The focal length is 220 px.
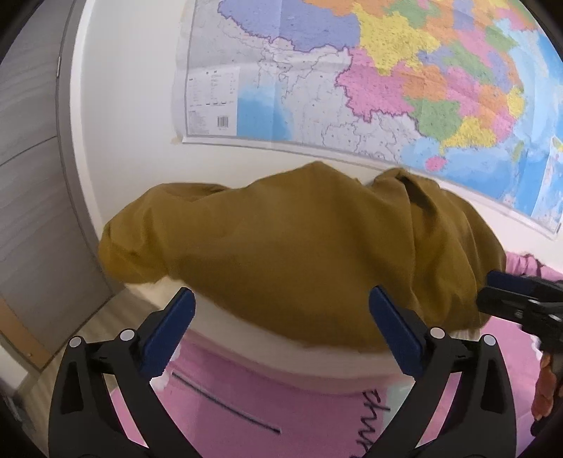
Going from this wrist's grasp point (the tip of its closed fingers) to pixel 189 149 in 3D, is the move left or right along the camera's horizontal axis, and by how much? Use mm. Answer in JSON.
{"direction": "left", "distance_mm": 214}

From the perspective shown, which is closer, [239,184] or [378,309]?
[378,309]

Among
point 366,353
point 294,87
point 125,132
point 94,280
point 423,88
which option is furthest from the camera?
point 94,280

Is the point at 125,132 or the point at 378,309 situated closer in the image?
the point at 378,309

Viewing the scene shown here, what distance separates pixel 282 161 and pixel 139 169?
0.51 meters

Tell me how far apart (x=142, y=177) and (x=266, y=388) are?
2.250 ft

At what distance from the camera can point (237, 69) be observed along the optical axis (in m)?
0.34

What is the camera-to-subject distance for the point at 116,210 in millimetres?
767

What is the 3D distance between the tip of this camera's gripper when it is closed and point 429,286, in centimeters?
14.9

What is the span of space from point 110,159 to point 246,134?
2.282 feet

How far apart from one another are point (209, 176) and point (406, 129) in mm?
410

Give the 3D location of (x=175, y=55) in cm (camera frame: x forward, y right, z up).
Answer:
(38.2, -26.6, 44.8)

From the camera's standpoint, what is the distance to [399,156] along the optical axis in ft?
0.95

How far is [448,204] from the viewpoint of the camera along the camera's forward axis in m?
0.22

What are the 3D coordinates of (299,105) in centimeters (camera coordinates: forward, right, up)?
(32.9, 3.6, 20.9)

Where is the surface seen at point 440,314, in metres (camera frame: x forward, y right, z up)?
(0.149, 0.150, -0.079)

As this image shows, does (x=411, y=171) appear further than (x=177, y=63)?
No

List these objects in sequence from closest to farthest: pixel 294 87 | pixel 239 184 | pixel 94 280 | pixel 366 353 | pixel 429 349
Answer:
pixel 429 349
pixel 366 353
pixel 294 87
pixel 239 184
pixel 94 280

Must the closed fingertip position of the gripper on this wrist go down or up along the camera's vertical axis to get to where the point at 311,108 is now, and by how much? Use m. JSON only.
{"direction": "up", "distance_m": 0.235}

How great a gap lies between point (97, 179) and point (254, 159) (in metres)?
0.91

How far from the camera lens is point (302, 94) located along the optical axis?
319 mm

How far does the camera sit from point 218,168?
17.71 inches

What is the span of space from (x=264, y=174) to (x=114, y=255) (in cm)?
30.0

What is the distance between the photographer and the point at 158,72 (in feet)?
1.39

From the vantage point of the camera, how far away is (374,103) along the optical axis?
0.902 ft

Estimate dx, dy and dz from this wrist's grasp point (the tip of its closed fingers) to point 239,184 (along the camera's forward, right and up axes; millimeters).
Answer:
(311, -81, 126)

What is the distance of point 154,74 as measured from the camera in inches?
16.98
